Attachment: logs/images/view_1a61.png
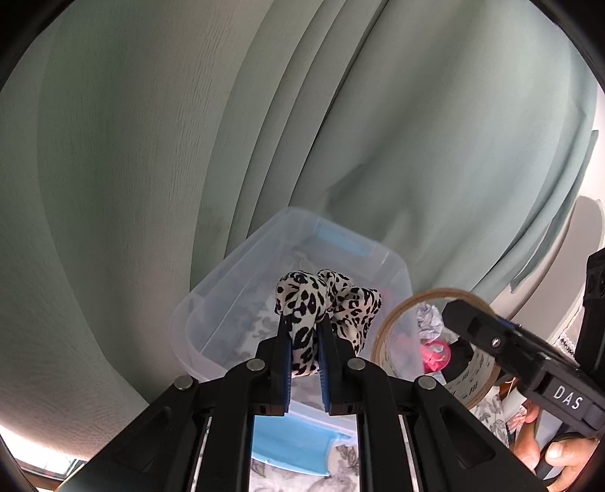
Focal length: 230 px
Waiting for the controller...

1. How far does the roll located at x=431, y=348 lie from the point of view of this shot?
The roll located at x=431, y=348 appears at a camera distance of 36.6 cm.
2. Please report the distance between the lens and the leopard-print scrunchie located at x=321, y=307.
Measured from the camera, the leopard-print scrunchie located at x=321, y=307 is 11.0 cm away.
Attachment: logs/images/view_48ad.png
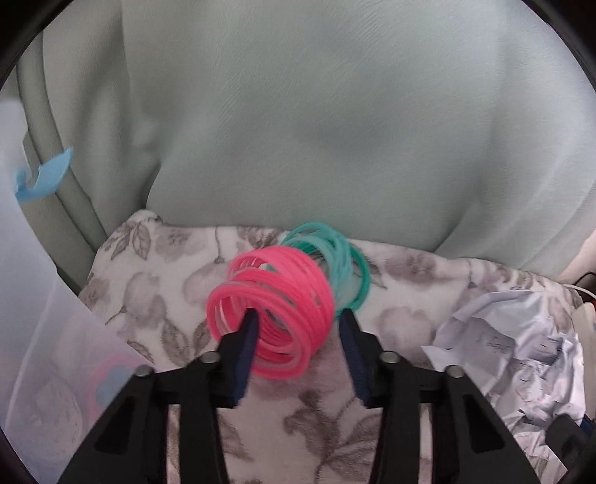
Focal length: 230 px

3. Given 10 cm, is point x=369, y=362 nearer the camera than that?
Yes
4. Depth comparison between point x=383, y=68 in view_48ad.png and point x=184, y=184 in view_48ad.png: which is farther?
Of point x=383, y=68 in view_48ad.png and point x=184, y=184 in view_48ad.png, the one sitting further away is point x=184, y=184 in view_48ad.png.
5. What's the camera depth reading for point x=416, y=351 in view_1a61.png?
The camera depth at point x=416, y=351 in view_1a61.png is 18.8 cm.
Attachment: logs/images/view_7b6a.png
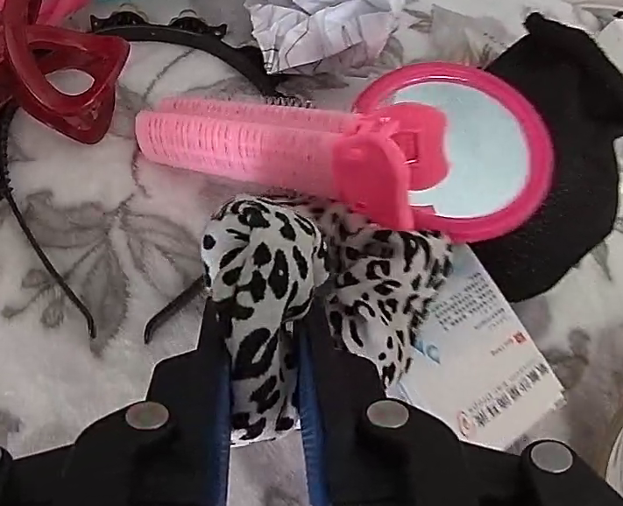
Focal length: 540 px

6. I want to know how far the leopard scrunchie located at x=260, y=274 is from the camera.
The leopard scrunchie located at x=260, y=274 has a depth from the camera of 10.4 cm.
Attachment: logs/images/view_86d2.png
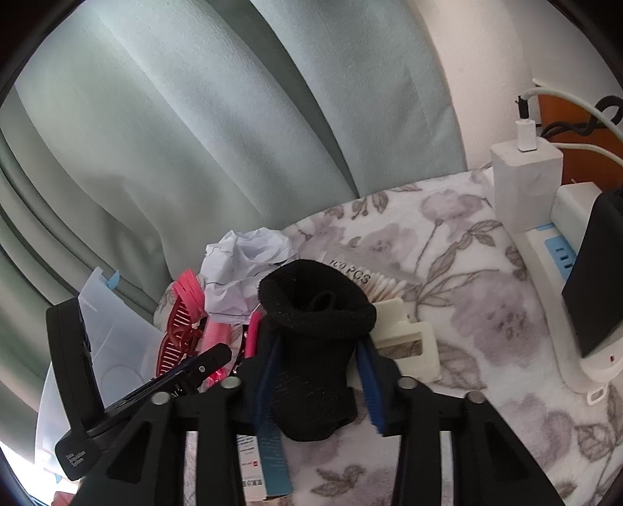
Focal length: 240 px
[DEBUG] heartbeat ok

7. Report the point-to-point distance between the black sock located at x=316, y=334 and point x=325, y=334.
A string stretched from the black sock located at x=316, y=334 to point x=325, y=334 would measure 0.4 cm.
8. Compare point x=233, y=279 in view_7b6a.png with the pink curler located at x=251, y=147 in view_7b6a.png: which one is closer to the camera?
The nearer to the camera, of point x=233, y=279 in view_7b6a.png and the pink curler located at x=251, y=147 in view_7b6a.png, is point x=233, y=279 in view_7b6a.png.
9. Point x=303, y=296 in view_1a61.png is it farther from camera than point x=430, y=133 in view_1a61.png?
No
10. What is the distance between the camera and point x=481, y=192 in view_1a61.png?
Along the camera's viewing axis, point x=481, y=192 in view_1a61.png is 33.6 cm out.
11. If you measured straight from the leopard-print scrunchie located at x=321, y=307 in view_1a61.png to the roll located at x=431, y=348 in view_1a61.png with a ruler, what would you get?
The real-world distance between the leopard-print scrunchie located at x=321, y=307 in view_1a61.png and the roll located at x=431, y=348 in view_1a61.png is approximately 37.7 cm.
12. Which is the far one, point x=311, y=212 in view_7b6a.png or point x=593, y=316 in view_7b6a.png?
Between point x=593, y=316 in view_7b6a.png and point x=311, y=212 in view_7b6a.png, the one that lies farther from the camera is point x=593, y=316 in view_7b6a.png.
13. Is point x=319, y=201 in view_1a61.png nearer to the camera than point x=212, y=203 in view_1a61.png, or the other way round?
Point x=212, y=203 in view_1a61.png and point x=319, y=201 in view_1a61.png differ in depth, and the closer of them is point x=212, y=203 in view_1a61.png.
